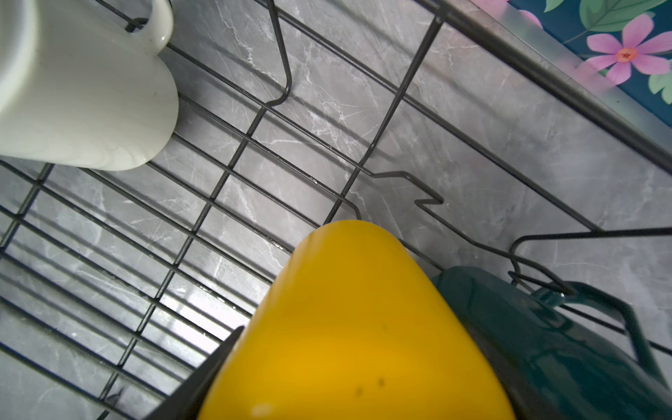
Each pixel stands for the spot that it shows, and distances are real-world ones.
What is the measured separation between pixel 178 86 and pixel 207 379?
0.646 ft

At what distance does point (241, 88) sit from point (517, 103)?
22.6cm

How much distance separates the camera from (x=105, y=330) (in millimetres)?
178

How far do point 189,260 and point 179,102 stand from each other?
0.11 meters

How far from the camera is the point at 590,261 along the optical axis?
0.666ft

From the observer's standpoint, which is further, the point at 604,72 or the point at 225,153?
the point at 604,72

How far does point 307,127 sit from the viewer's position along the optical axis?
0.18 m

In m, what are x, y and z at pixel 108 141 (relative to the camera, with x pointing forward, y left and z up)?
(0.131, 0.133, 0.033)

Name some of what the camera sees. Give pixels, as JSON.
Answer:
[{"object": "dark green mug", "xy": [545, 345]}]

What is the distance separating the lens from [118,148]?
13.8cm

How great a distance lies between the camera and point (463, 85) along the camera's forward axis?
7.70 inches

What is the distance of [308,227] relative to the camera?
7.29 inches

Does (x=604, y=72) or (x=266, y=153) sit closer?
(x=266, y=153)

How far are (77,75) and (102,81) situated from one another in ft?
0.03

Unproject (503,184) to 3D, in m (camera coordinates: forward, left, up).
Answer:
(0.197, -0.131, 0.015)

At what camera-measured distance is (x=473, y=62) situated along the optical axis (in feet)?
0.65

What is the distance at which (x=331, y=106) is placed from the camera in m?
0.19
